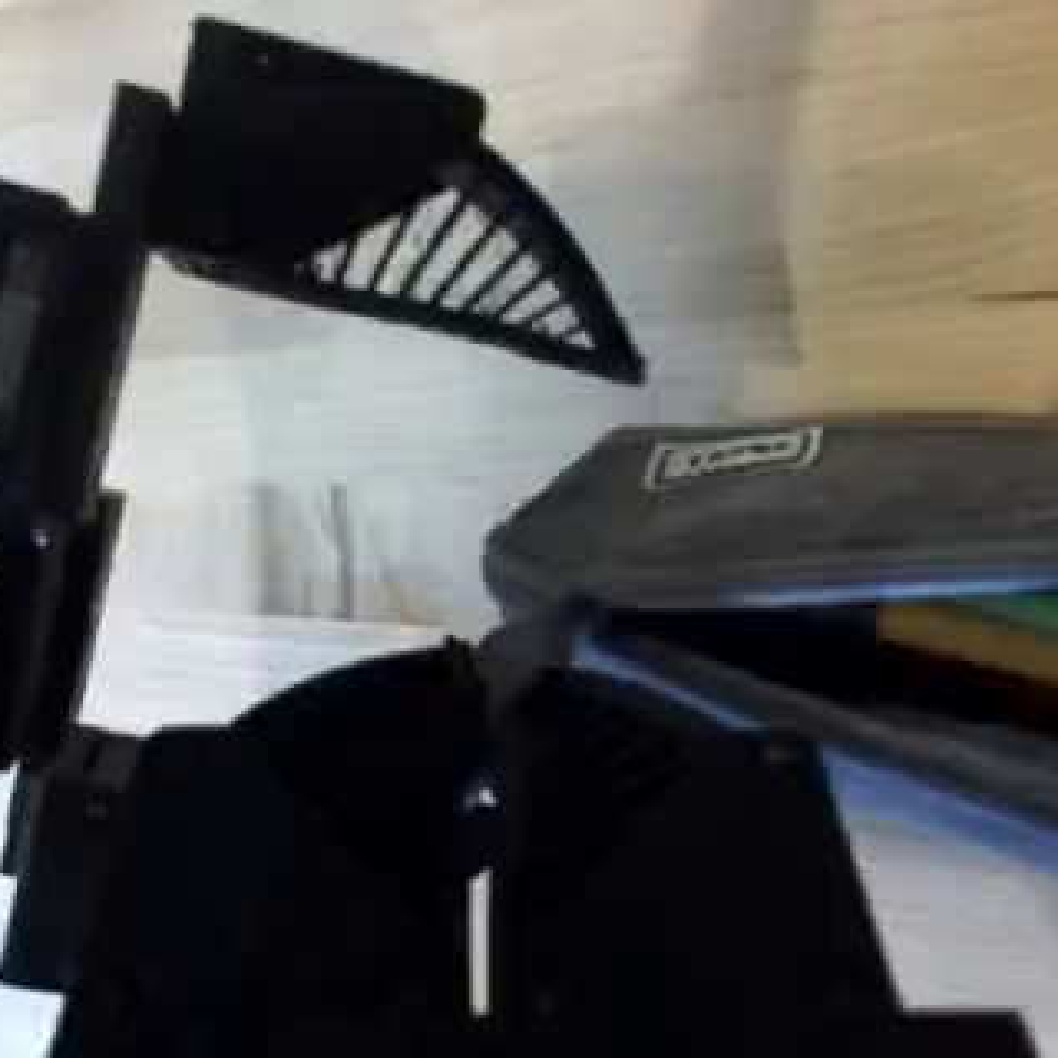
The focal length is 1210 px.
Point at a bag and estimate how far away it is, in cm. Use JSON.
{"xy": [705, 533], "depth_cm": 23.3}
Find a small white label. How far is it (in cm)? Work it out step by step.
Location: (788, 447)
Edges: (647, 467), (818, 447)
Size in the image = √((818 − 647)² + (467 − 447)²) = 172 px
True size ≈ 3.6 cm
Distance from the camera = focal length × true size ÷ size in the image = 1210 × 3.6 ÷ 172 = 25.3 cm
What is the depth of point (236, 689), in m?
0.44
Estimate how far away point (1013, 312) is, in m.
0.30
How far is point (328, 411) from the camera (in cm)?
41.0
